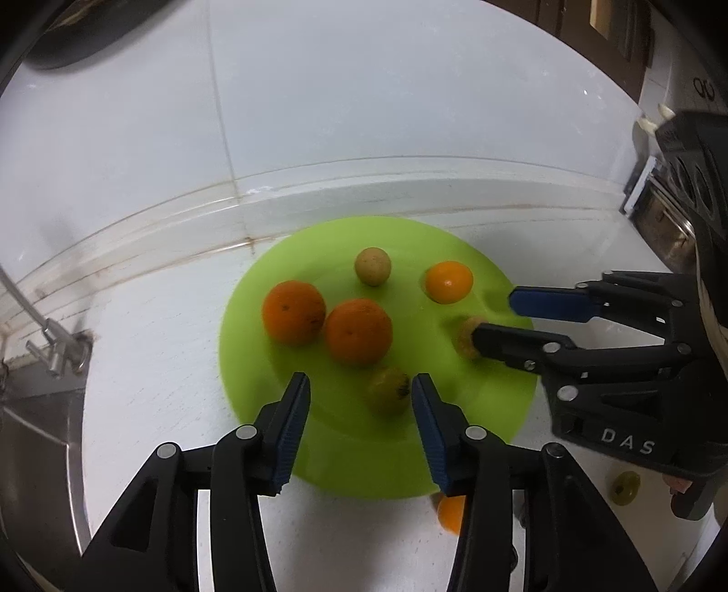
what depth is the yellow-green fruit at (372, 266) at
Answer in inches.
~7.8 inches.
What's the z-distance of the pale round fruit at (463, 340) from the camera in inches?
~6.5 inches.
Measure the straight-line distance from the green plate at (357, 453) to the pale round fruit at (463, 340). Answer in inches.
~3.6 inches.
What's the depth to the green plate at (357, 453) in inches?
~5.2 inches.
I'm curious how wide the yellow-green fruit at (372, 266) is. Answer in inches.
~1.0 inches.
